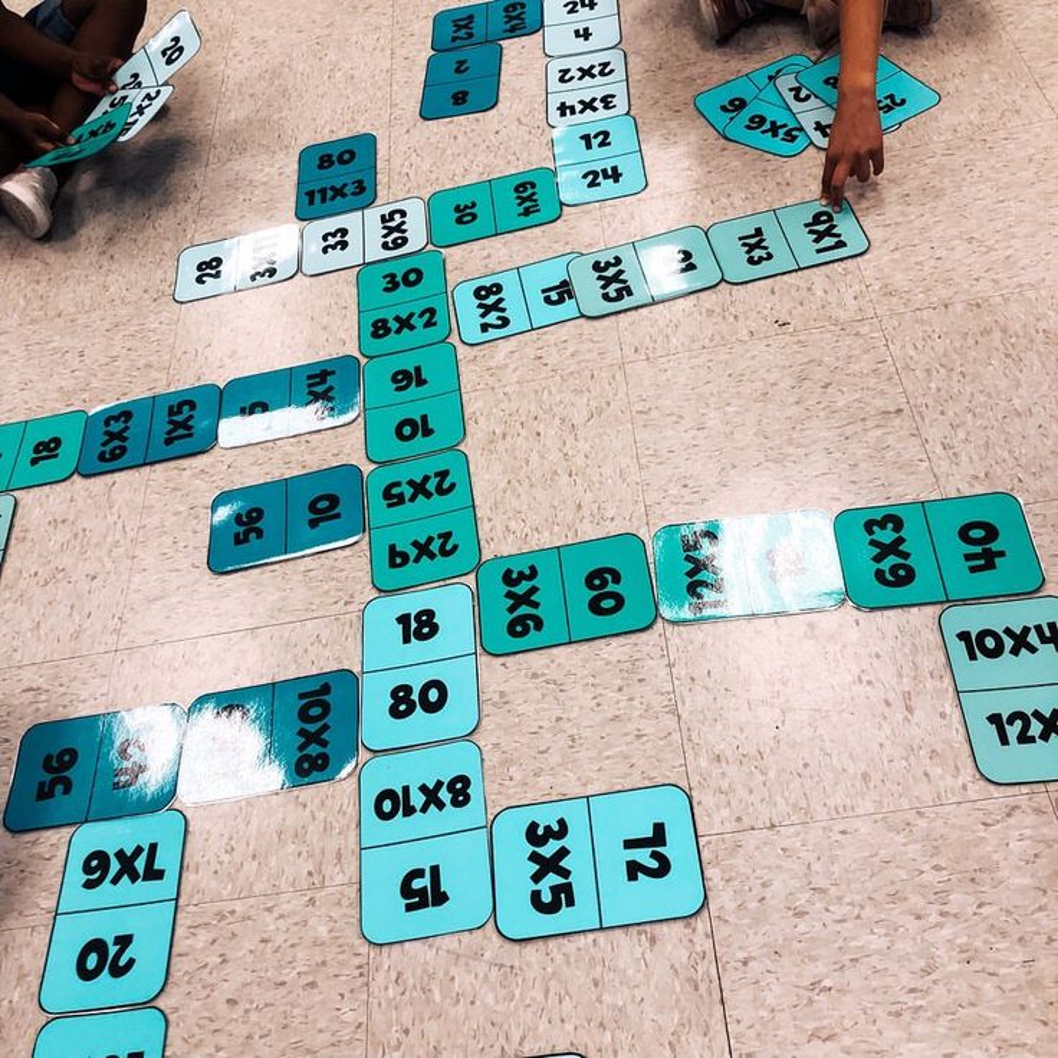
Between the surface at 788,63 and the rectangular flash card at 937,551, the one lying at greater depth is the surface at 788,63.
The nearer to the camera, of the surface at 263,354 and the light blue domino card at 646,856, is the light blue domino card at 646,856.
The vector from the rectangular flash card at 937,551 to the light blue domino card at 646,856 has a length of 0.4 m.
Seen from the camera, the teal domino card at 595,863 lies at a depth of 1.3 m.
Between the teal domino card at 595,863 and the surface at 263,354, the distance is 0.8 m.
The distance between the lens and the surface at 207,649 is 1.5 m.
Judging by eye, the surface at 196,850 is 1.4 m from the camera.
